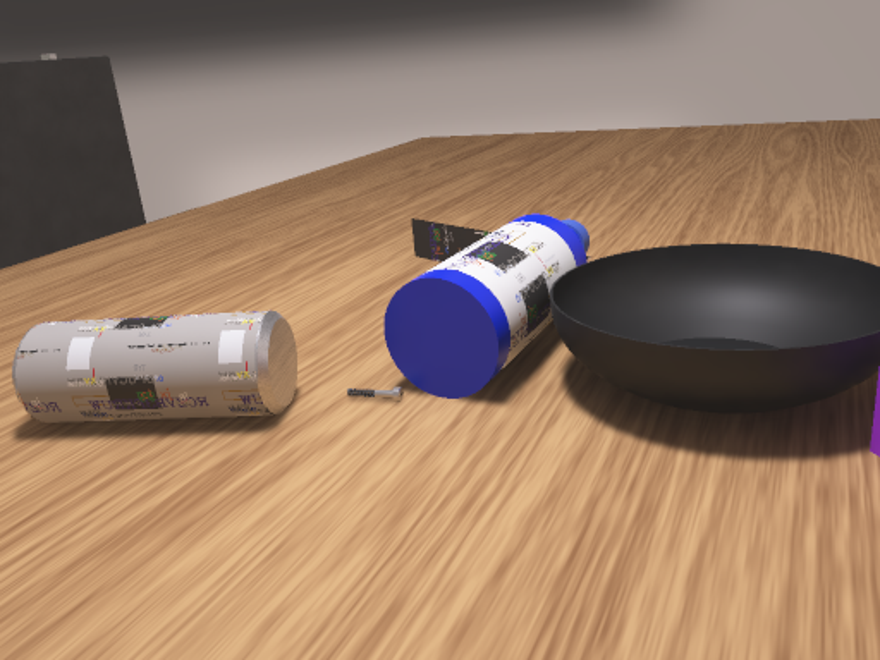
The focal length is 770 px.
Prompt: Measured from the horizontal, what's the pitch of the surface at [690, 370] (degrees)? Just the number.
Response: 79

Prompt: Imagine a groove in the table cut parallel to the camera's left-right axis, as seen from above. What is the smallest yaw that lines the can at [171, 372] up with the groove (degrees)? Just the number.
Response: 6

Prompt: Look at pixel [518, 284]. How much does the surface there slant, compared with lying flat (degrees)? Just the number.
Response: 57

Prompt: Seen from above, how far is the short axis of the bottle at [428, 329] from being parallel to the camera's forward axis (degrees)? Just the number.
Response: 62

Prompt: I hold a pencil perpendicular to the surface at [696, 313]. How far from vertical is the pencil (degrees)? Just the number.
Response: 35

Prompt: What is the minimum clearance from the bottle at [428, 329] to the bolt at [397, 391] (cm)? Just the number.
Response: 0.7

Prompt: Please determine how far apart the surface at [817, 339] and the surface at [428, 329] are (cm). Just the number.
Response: 20.2

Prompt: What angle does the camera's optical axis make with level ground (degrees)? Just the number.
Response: 20

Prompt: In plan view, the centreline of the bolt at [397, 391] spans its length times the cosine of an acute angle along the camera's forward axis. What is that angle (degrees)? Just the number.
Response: 72

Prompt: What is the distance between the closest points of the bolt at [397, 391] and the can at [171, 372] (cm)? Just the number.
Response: 2.8

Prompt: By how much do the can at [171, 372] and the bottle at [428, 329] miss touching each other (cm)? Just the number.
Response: 5.0

